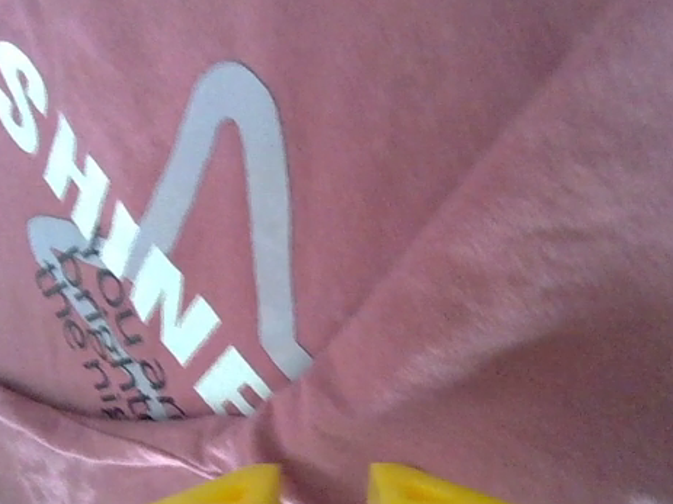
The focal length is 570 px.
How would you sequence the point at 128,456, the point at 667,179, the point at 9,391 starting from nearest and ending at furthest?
the point at 667,179
the point at 128,456
the point at 9,391

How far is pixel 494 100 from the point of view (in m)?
0.093

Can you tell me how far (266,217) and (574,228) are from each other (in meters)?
0.067

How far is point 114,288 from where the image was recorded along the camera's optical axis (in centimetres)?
18.5

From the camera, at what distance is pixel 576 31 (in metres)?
0.083

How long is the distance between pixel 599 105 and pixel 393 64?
1.36 inches

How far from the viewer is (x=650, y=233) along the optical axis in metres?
0.085

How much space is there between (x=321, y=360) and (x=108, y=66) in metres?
0.094

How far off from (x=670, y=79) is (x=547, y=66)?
1.6cm

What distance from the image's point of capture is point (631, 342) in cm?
9.2

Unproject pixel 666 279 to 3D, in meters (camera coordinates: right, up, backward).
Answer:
(0.049, -0.004, -0.086)

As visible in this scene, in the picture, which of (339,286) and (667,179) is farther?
(339,286)

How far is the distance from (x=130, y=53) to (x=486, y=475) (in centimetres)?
12.7

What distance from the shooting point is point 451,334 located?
0.107 m

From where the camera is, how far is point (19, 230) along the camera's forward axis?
0.212m

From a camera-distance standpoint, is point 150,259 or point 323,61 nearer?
point 323,61

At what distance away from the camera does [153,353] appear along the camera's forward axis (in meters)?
0.183

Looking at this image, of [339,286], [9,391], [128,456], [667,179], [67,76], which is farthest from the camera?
[9,391]

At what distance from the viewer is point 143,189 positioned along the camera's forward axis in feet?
0.512

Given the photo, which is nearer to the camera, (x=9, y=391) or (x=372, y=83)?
(x=372, y=83)

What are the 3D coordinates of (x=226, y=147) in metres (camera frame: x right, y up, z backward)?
(-0.026, 0.024, -0.132)

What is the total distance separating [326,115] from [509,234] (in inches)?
1.66

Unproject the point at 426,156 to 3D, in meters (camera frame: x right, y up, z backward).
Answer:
(0.016, 0.017, -0.103)
